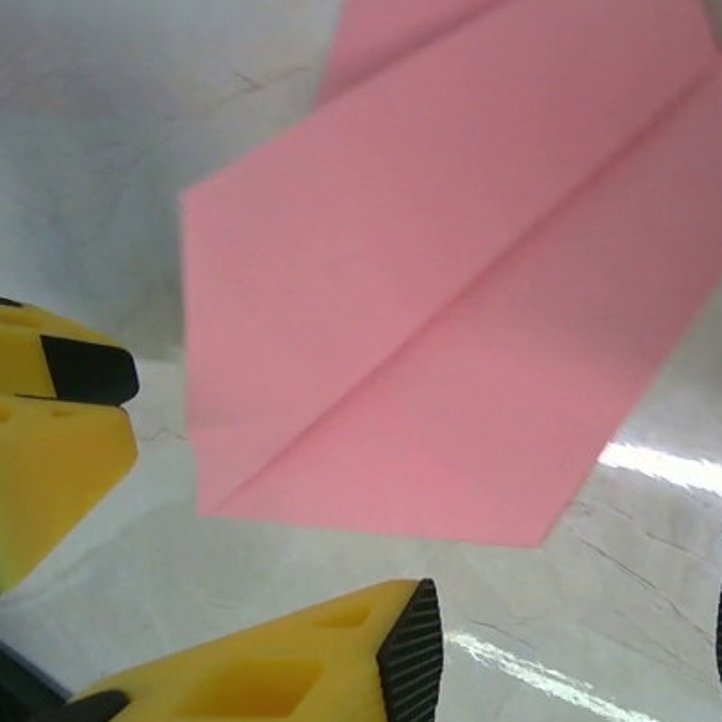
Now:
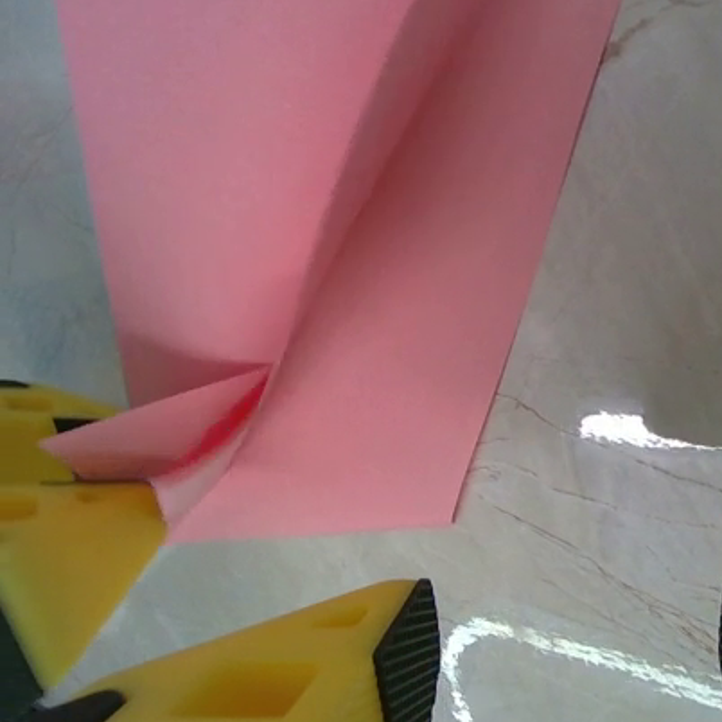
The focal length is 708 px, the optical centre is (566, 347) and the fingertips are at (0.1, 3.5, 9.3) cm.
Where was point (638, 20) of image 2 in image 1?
out of view
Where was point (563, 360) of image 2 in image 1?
[683, 424]
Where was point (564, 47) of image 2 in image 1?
out of view
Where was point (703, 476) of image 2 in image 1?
out of view
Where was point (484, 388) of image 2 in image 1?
[597, 435]
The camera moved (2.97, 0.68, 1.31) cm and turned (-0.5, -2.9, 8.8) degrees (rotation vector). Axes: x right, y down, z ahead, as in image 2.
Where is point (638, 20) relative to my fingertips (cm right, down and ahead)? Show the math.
Match in image 1: out of view, so can't triangulate
Estimated depth ≈ 8.8 cm
Right of the camera = (x − centre x) × depth / focal length = (638 − 566) × 8.8 / 708 = 0.9 cm
Down from the camera = (y − centre y) × depth / focal length = (20 − 347) × 8.8 / 708 = -4.1 cm
Offset = (right, down, depth) − fingertips = (0.9, -4.1, 8.8) − (0.1, 3.5, 9.3) = (0.8, -7.6, -0.5) cm
Between the fingers? no
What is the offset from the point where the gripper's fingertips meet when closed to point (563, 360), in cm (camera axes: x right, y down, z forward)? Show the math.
Match in image 1: (683, 424)
Lens distortion: small
With the camera's turn undone = (683, 424) rotated by (0.5, 2.9, -8.8) degrees = (730, 397)
Parallax in x = 730 − 563 = 167 px
Pixels from centre = 730 − 566 = 164 px
Depth = (focal length × move right − pixels from centre × move ahead) / parallax = (708 × 2.97 − 164 × 1.31) / 167 = (2102.76 − 214.84) / 167 = 1887.92 / 167 = 11.3 cm
Right of the camera = (x − centre x) × depth / focal length = (563 − 566) × 11.3 / 708 = 0.0 cm
Down from the camera = (y − centre y) × depth / focal length = (360 − 347) × 11.3 / 708 = 0.2 cm
Offset = (right, down, depth) − fingertips = (0.0, 0.2, 11.3) − (0.1, 3.5, 9.3) = (-0.1, -3.3, 2.0) cm
Between the fingers? no
